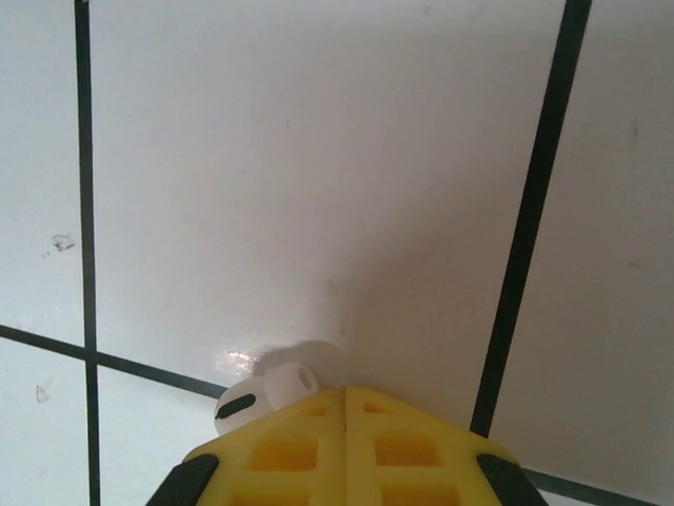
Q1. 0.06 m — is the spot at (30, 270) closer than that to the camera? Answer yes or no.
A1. No

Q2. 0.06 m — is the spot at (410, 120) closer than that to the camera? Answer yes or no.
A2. No

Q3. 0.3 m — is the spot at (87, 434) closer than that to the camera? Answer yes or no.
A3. Yes

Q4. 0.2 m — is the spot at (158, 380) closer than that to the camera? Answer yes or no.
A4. Yes

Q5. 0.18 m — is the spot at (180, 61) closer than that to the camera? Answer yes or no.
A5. Yes

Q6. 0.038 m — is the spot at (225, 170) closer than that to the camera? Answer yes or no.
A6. No

